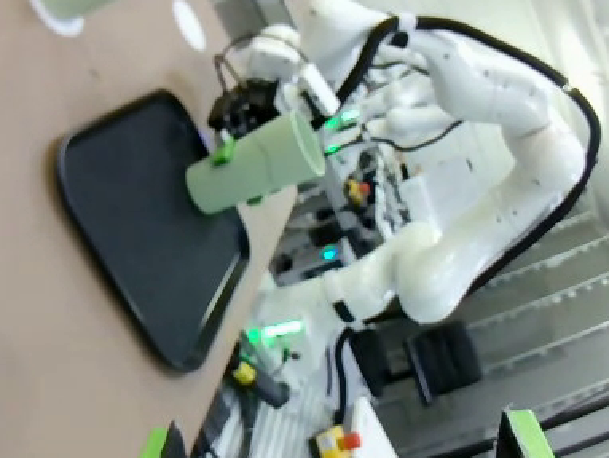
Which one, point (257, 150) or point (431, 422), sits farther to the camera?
point (431, 422)

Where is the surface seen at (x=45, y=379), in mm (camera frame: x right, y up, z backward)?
(-190, -110, -389)

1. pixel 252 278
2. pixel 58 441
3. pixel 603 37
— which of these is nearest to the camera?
pixel 58 441

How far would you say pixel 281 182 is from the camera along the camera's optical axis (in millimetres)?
715

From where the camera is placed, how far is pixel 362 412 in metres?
1.357

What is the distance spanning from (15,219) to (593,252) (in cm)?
431.8

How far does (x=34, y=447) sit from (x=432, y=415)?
3573mm

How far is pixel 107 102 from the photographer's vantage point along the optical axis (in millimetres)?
610

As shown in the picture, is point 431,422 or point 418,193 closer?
point 418,193

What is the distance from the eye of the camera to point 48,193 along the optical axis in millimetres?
468

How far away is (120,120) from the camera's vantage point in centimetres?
61.6

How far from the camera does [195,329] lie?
24.30 inches

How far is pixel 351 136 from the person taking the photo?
257.3 centimetres

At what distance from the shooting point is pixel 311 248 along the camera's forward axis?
2982 mm

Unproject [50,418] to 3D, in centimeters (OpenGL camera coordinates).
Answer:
(-18.3, -13.7, -37.8)

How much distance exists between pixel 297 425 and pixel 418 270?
1.353 ft

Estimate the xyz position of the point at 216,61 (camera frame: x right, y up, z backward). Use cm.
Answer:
(-15.3, 29.0, -97.6)

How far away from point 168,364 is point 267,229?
44.4 cm

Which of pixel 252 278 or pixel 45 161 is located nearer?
pixel 45 161

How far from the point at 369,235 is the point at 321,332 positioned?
1.665 metres

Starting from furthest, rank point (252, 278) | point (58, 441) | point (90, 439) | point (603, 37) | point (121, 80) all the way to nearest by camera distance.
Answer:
1. point (603, 37)
2. point (252, 278)
3. point (121, 80)
4. point (90, 439)
5. point (58, 441)

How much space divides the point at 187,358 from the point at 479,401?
3355 millimetres

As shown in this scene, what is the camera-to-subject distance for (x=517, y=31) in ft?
14.731
